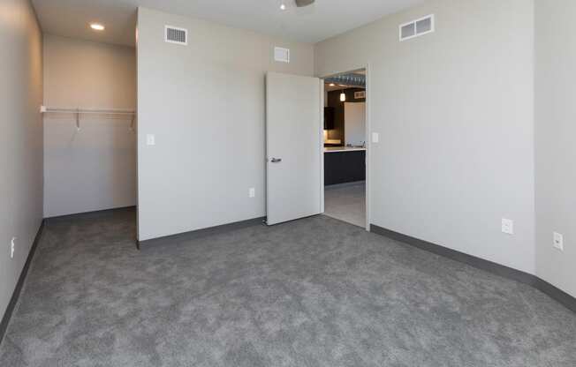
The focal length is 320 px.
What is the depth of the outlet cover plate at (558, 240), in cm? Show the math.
Edge pixels: (558, 232), (558, 249)
True size ≈ 12.6 cm
Size in pixels = 249 − 232 = 17 px
Distance from the camera = focal length × true size ÷ size in pixels = 320 × 12.6 ÷ 17 = 237.2 cm
